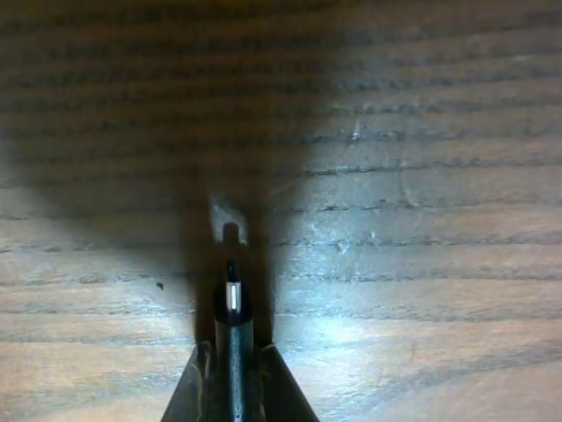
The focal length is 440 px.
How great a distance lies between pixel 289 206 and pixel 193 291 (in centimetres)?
2.6

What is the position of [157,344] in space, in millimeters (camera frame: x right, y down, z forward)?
(-27, 29, 92)

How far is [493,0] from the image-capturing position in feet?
0.18

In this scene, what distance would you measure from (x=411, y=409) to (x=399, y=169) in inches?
3.04

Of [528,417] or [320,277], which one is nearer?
[320,277]

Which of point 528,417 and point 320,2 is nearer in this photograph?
point 320,2

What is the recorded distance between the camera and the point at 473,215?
0.07m

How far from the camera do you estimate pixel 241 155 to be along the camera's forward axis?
6.4 cm

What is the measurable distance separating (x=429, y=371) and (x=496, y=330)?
18mm

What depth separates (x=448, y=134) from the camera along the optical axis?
0.07m

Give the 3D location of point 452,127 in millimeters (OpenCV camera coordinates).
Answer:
(23, -12, 64)

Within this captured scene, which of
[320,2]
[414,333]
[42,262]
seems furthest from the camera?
[414,333]

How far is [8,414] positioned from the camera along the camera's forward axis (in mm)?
107

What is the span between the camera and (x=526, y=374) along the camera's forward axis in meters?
0.11

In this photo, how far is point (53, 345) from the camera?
8.9 centimetres

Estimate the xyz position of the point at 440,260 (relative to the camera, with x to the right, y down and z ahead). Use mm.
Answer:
(28, 9, 82)

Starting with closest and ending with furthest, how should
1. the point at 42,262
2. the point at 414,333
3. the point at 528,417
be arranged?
the point at 42,262 < the point at 414,333 < the point at 528,417

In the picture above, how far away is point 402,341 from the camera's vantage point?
0.318 ft

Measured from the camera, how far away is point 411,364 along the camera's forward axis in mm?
103

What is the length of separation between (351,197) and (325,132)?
0.042 ft

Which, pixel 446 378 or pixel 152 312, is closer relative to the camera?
pixel 152 312

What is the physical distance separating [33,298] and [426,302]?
0.252ft
